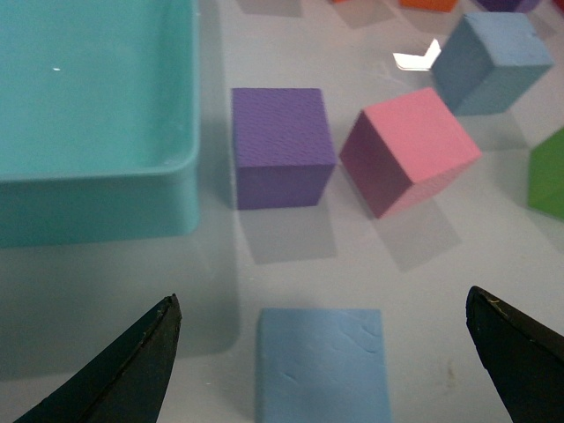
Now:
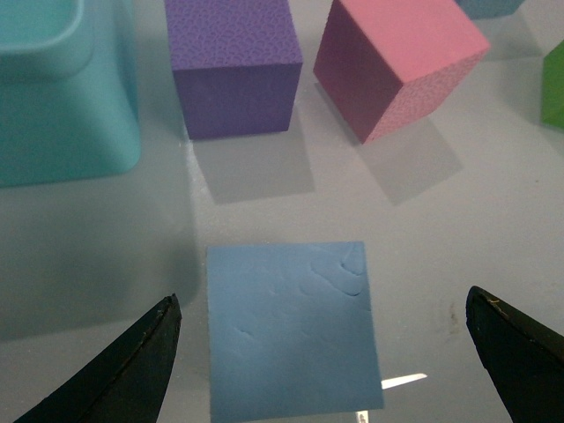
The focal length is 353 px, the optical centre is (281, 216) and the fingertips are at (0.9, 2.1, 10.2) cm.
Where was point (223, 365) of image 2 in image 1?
[273, 401]
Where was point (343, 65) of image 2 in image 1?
[365, 159]
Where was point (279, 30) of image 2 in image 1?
[319, 137]
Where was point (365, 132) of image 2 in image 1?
[380, 211]
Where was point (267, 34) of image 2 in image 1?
[310, 140]
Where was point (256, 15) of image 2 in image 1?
[303, 125]
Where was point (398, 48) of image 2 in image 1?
[410, 155]
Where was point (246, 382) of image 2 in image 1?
[290, 416]
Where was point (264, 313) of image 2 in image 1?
[304, 362]
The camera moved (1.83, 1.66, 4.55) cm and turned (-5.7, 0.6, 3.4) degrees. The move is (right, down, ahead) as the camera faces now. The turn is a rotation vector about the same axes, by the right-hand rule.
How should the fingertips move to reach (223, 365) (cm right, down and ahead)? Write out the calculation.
Same point in image 1: (273, 401)
Lens distortion: small
With the camera's turn undone = (273, 401) rotated by (5.7, -0.6, -3.4) degrees = (279, 359)
Parallax in x = 279 - 223 = 56 px
Pixels from centre = 279 - 281 = -2 px
Depth = (focal length * move right - pixels from centre * move ahead) / parallax = (353 * 1.83 - (-2) * 4.55) / 56 = (645.99 - (-9.1)) / 56 = 655.09 / 56 = 11.7 cm
Right of the camera = (x - centre x) * depth / focal length = (223 - 281) * 11.7 / 353 = -1.9 cm
Down from the camera = (y - centre y) * depth / focal length = (365 - 216) * 11.7 / 353 = 4.9 cm
Offset = (right, down, depth) - fingertips = (-1.9, 4.9, 11.7) - (0.9, 2.1, 10.2) = (-2.8, 2.8, 1.5) cm
Between the fingers? no
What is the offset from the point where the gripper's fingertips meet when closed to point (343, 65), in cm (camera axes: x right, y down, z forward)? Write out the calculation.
Same point in image 1: (365, 159)
Lens distortion: small
With the camera's turn undone = (365, 159) rotated by (5.7, -0.6, -3.4) degrees = (358, 118)
Parallax in y = 118 - 65 = 53 px
Pixels from centre = 118 - 216 = -98 px
Depth = (focal length * move down - pixels from centre * move ahead) / parallax = (353 * 1.66 - (-98) * 4.55) / 53 = (585.98 - (-445.9)) / 53 = 1031.88 / 53 = 19.5 cm
Right of the camera = (x - centre x) * depth / focal length = (343 - 281) * 19.5 / 353 = 3.4 cm
Down from the camera = (y - centre y) * depth / focal length = (65 - 216) * 19.5 / 353 = -8.3 cm
Offset = (right, down, depth) - fingertips = (3.4, -8.3, 19.5) - (0.9, 2.1, 10.2) = (2.5, -10.4, 9.3) cm
Between the fingers? no
